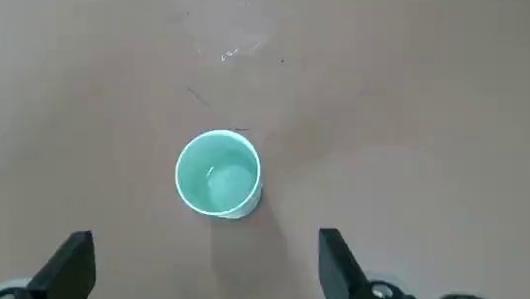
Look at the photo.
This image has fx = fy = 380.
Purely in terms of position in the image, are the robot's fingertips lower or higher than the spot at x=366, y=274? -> In the image, the robot's fingertips appear higher than the spot at x=366, y=274.
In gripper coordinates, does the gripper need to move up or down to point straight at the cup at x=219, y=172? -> Go down.
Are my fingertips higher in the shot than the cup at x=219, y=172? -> No.
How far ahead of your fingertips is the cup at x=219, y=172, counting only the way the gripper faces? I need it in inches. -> Around 10.0 inches to go.
